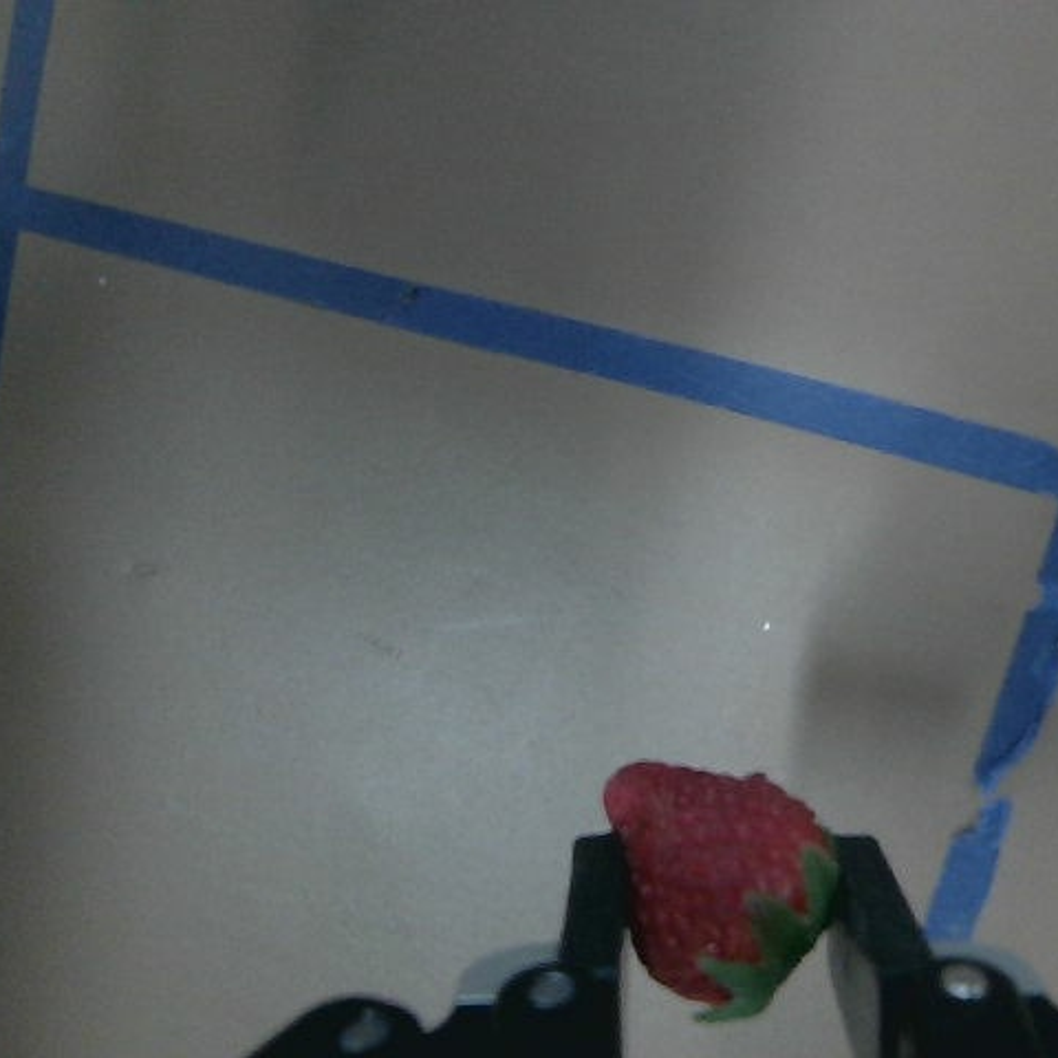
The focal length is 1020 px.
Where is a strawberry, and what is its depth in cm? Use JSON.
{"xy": [730, 860], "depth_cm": 13.6}
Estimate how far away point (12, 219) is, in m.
0.229
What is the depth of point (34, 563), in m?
0.238
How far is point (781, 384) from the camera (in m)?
0.197
